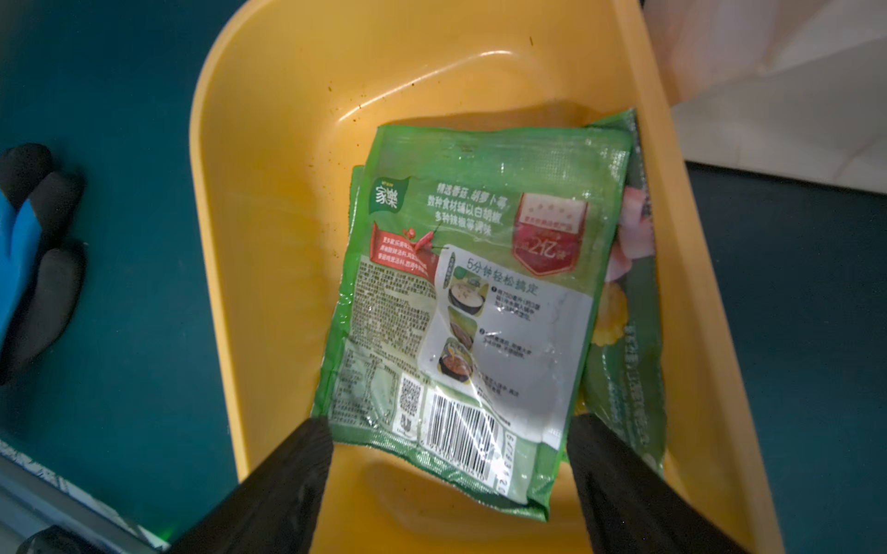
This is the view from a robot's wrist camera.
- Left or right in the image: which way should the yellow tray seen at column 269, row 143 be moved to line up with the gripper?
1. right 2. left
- 1. right
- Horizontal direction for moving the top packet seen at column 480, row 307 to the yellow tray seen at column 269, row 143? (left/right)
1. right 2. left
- 2. left
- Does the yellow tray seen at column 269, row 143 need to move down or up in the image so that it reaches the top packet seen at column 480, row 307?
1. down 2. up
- 1. down
